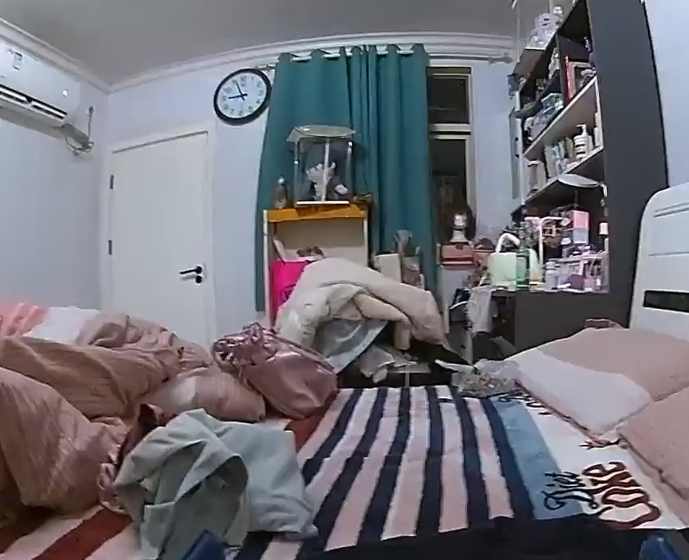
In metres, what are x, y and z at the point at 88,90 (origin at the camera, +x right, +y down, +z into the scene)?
(-1.977, -1.523, 3.206)

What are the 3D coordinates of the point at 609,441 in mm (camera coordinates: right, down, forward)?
(483, 283, 769)

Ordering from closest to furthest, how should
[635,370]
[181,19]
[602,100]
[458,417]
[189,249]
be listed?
[635,370], [458,417], [602,100], [181,19], [189,249]

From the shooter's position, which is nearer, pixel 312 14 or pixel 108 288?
pixel 312 14

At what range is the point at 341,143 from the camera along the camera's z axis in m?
3.011

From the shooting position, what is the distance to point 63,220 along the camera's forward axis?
304.3cm

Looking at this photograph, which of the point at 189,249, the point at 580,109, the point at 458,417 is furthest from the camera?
the point at 189,249

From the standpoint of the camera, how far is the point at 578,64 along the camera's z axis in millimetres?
1838

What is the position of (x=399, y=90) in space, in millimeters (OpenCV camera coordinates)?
(314, -1263, 3083)

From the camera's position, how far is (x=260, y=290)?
10.560ft

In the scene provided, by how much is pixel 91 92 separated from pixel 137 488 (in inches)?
143.76

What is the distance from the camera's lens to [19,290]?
2577 millimetres

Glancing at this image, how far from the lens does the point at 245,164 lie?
10.823 ft

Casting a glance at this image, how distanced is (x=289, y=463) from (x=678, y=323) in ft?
3.598

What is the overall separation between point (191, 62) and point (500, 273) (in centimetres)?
279.5

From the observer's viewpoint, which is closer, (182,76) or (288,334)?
(288,334)

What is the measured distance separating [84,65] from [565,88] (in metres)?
3.213

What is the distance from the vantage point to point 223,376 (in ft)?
3.688

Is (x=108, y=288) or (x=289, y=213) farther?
(x=108, y=288)

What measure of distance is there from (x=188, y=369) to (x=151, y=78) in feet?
10.246

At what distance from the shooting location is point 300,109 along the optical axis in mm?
3161

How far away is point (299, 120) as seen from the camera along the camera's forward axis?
3155 mm

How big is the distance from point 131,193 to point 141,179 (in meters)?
0.126
